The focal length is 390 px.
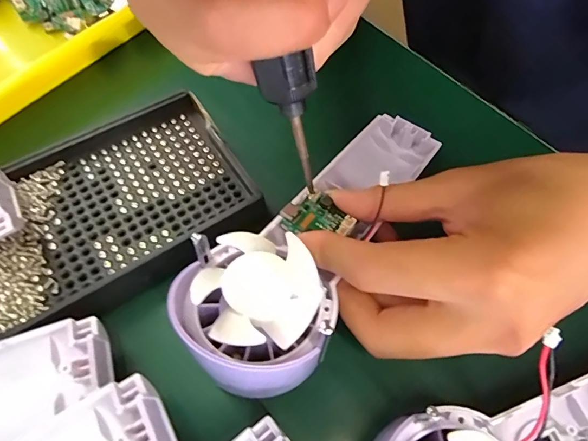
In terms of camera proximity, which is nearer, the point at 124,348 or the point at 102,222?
the point at 124,348

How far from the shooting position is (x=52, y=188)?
21.8 cm

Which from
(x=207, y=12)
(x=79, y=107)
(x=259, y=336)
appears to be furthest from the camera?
(x=79, y=107)

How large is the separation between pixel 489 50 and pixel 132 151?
242 millimetres

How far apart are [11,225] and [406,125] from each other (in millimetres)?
205

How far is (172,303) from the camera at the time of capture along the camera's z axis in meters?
0.147

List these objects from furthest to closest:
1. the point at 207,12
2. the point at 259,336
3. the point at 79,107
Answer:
1. the point at 79,107
2. the point at 259,336
3. the point at 207,12

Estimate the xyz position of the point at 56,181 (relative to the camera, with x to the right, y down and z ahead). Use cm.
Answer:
(-12.5, -2.0, 22.1)

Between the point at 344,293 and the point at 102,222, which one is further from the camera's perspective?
the point at 102,222

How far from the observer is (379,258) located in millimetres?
141

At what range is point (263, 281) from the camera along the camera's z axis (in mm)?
152

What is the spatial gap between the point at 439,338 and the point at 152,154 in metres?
0.179

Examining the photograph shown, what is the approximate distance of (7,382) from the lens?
0.167 meters

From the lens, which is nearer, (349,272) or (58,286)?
(349,272)

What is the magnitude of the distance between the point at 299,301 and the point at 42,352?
0.357 feet

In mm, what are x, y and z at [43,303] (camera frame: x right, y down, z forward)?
(-112, 38, 189)

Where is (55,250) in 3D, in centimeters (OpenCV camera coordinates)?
(-11.5, 1.4, 20.2)

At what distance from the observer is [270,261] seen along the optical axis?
0.156 metres

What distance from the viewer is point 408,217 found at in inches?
6.94

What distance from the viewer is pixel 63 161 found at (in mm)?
225

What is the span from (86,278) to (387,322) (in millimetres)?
141

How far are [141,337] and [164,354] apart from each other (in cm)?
1.4

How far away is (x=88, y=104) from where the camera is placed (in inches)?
11.06
